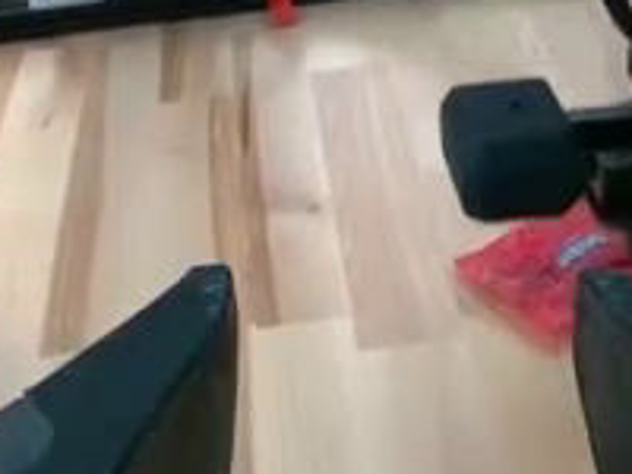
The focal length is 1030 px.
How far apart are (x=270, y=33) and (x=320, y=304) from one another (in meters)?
0.242

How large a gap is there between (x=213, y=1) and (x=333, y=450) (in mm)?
351

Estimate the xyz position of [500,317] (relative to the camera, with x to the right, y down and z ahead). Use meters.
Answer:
(0.075, 0.032, 0.423)

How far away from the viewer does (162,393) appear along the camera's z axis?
7.7cm

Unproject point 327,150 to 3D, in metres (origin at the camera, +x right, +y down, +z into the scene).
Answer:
(0.006, -0.045, 0.522)

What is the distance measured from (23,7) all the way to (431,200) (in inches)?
12.37

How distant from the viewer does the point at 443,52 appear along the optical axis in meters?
0.586

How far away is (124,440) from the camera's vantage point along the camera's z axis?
0.070 m

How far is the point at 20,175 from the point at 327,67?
180mm

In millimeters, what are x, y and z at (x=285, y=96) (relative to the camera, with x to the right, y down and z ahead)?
(-17, -79, 566)

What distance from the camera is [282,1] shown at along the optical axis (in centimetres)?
62.5

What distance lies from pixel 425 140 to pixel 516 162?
193 millimetres

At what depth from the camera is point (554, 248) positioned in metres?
0.443

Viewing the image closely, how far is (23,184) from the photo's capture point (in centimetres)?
52.5

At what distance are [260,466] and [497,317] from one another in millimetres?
115

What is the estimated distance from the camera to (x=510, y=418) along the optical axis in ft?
1.257

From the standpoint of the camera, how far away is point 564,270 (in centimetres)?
43.3

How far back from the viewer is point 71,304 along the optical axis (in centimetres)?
45.2
